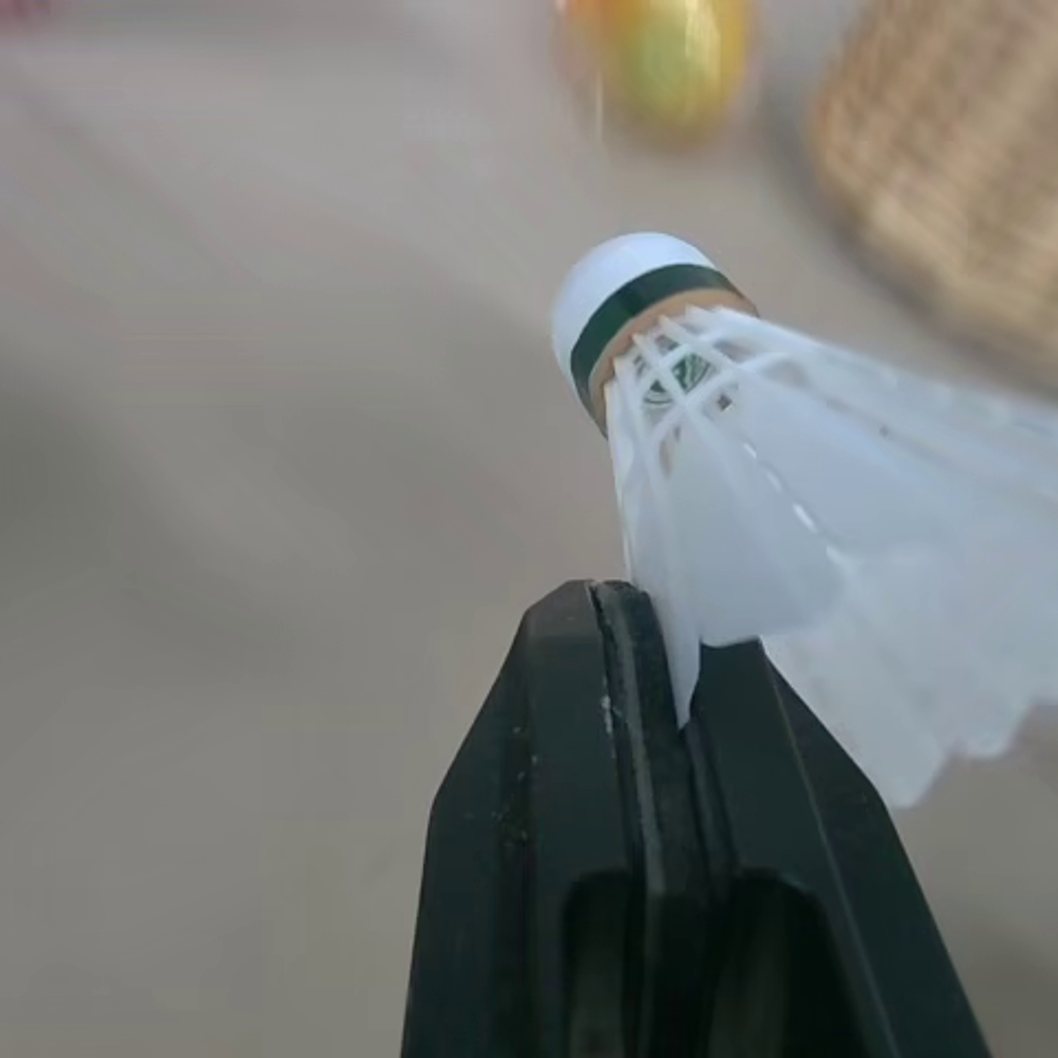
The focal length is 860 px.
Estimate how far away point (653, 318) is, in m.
0.110
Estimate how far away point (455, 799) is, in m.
0.064
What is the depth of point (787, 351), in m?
0.102
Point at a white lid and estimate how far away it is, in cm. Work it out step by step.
Position in the image: (616, 263)
Edges: (554, 336), (676, 239)
Size in the image = sqrt((676 - 554)^2 + (336 - 239)^2) = 156 px
True size ≈ 2.2 cm
Depth = focal length * true size / size in the image = 860 * 2.2 / 156 = 12.1 cm
